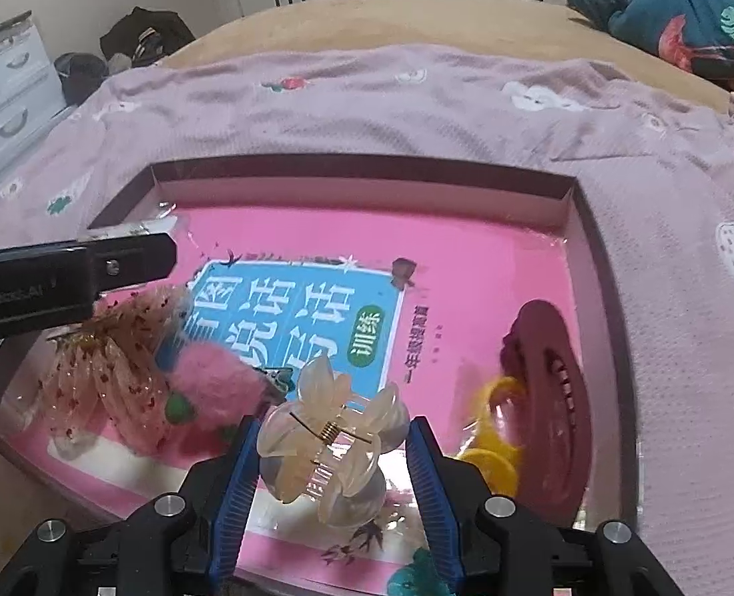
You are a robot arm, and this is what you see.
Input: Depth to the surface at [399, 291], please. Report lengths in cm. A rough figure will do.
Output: 21 centimeters
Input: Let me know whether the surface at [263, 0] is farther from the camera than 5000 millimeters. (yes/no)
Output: No
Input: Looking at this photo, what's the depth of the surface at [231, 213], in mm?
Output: 274 millimeters
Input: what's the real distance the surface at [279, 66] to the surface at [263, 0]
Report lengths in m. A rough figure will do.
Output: 2.90 meters
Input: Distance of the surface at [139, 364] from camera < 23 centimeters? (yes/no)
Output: Yes
